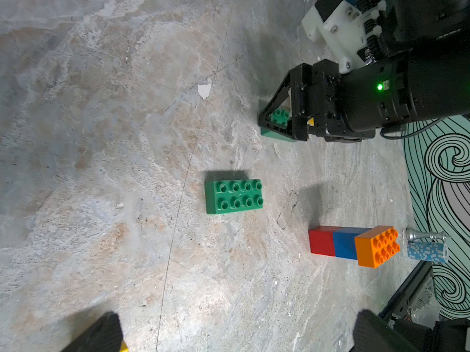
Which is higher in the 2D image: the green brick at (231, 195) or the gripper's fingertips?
the green brick at (231, 195)
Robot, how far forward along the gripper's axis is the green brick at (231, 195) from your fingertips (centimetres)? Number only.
15.6
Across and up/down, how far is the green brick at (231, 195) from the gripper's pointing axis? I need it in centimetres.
0.6 to the left / 3.5 down
